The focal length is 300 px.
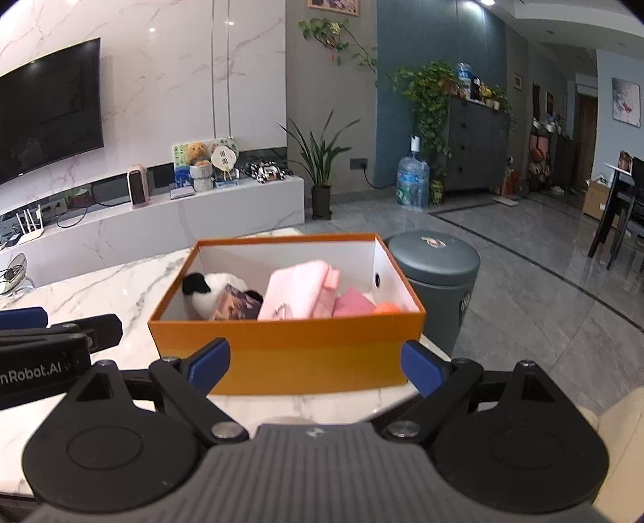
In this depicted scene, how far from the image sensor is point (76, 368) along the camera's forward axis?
9.2cm

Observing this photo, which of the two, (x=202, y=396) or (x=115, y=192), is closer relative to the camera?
(x=202, y=396)

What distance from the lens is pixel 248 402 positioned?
331 mm

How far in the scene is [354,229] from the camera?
6.347 feet

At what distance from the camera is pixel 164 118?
150.3 centimetres

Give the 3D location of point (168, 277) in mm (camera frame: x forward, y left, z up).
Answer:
(589, 316, -13)

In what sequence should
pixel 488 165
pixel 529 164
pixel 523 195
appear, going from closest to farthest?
pixel 488 165
pixel 523 195
pixel 529 164

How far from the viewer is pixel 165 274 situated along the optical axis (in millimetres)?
602

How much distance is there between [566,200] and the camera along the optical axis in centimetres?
317.6

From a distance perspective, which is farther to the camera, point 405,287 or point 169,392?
point 405,287

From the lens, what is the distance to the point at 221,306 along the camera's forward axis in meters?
0.335

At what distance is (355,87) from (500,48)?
8.014 feet

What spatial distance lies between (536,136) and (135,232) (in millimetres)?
5136

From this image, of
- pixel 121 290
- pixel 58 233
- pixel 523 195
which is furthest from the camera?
pixel 523 195

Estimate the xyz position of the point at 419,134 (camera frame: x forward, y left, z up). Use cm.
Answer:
(232.6, -88.8, 118.7)

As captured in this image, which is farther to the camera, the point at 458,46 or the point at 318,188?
the point at 458,46

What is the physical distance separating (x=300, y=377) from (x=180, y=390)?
0.272m

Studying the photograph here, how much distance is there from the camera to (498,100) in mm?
2371

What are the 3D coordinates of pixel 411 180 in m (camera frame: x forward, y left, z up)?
(2.209, -0.737, 0.710)

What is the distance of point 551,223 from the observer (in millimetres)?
2232

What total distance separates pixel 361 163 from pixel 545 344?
1912 millimetres

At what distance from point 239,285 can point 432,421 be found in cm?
36.7

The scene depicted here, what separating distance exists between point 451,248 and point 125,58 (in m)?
1.979
